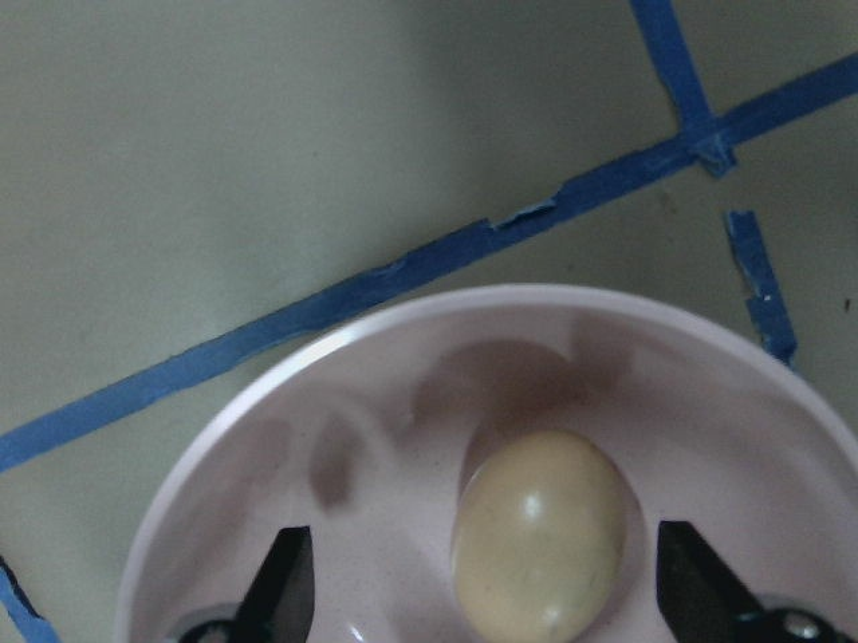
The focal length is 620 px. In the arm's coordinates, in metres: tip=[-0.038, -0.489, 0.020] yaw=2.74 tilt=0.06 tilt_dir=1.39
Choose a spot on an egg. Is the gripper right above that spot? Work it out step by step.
Egg: at (540, 535)
Where the gripper would land: (480, 546)
Offset right in the picture ≈ 0.014 m
Offset up in the picture ≈ 0.009 m
Picture right, in the arm's axes = (cos(yaw), sin(yaw)) = (cos(2.74), sin(2.74)) = (-0.920, 0.391)
Picture up, in the arm's axes = (-sin(yaw), cos(yaw)) = (-0.391, -0.920)
Move = offset right × picture right + offset up × picture up = 0.014 × (-0.920, 0.391) + 0.009 × (-0.391, -0.920) = (-0.016, -0.003) m
New position = tip + move = (-0.038, -0.489) + (-0.016, -0.003) = (-0.054, -0.492) m
Length of the move = √((-0.016)² + (-0.003)²) = 0.016 m
Lined up (within 0.02 m)? 0.016 < 0.02, so yes
